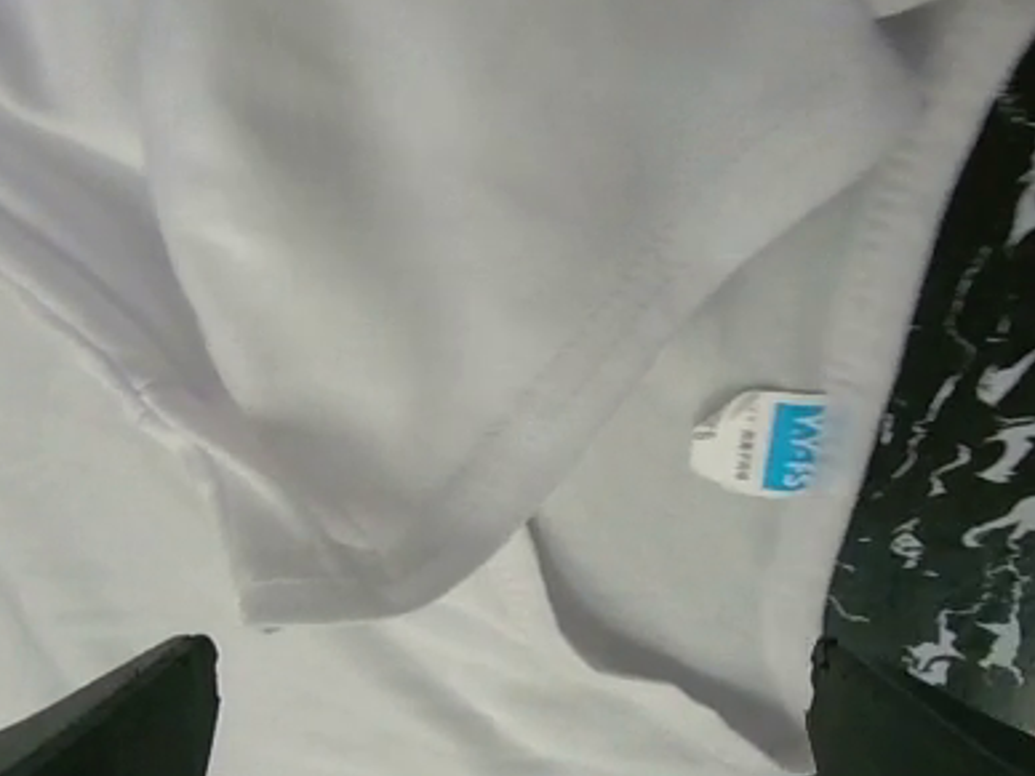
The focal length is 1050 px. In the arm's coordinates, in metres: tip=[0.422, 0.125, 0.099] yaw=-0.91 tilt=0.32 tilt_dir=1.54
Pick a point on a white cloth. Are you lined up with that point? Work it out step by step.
White cloth: at (166, 257)
Going straight down, the gripper lands at: (598, 406)
Error right in the image ≈ -0.085 m
Error up in the image ≈ 0.024 m
Image right, in the arm's axes = (cos(yaw), sin(yaw)) = (cos(-0.91), sin(-0.91)) = (0.614, -0.790)
Image up, in the arm's axes = (-sin(yaw), cos(yaw)) = (0.790, 0.614)
Move = error right × image right + error up × image up = -0.085 × (0.614, -0.790) + 0.024 × (0.790, 0.614) = (-0.033, 0.082) m
Target = tip + move = (0.422, 0.125) + (-0.033, 0.082) = (0.389, 0.207) m
Length of the move = √((-0.033)² + 0.082²) = 0.088 m
Lined up (within 0.02 m)? 0.088 ≥ 0.02, so no
